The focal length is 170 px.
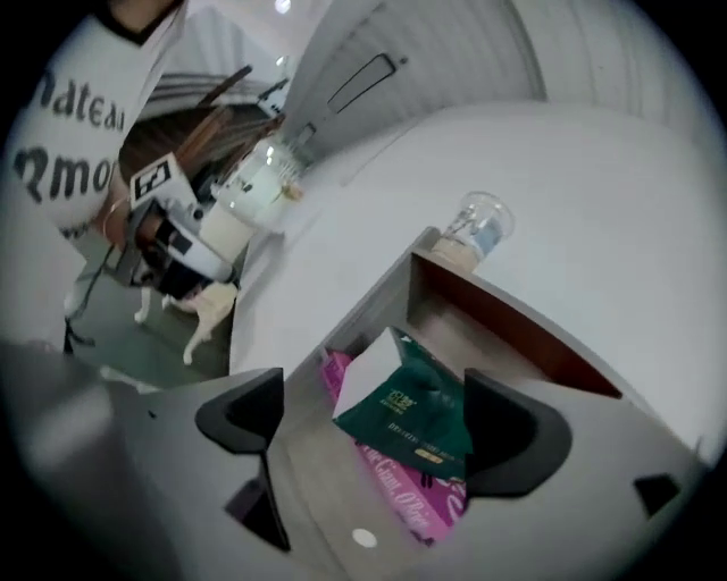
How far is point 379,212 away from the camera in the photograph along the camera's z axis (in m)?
0.632

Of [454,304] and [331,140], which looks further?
[331,140]

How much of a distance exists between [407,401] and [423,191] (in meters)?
0.646

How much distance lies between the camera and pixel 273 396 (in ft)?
0.272

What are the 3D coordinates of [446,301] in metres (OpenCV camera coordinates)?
(0.156, 0.023, 0.316)

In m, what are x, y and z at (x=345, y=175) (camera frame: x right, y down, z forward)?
(-0.161, -0.910, 1.222)

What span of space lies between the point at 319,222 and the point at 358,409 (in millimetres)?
1001

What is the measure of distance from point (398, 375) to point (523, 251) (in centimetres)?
37.1

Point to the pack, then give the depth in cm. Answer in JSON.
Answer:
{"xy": [415, 410], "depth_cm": 9.1}

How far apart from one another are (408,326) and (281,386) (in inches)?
11.17

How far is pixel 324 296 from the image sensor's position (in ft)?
1.838

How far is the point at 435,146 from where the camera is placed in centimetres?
69.1

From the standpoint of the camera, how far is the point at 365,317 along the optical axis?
0.270 m

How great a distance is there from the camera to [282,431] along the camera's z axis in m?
0.345

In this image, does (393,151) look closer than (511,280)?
No

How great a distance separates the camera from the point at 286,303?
687 millimetres

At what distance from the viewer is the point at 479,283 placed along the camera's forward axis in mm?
171

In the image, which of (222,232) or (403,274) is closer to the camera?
(403,274)
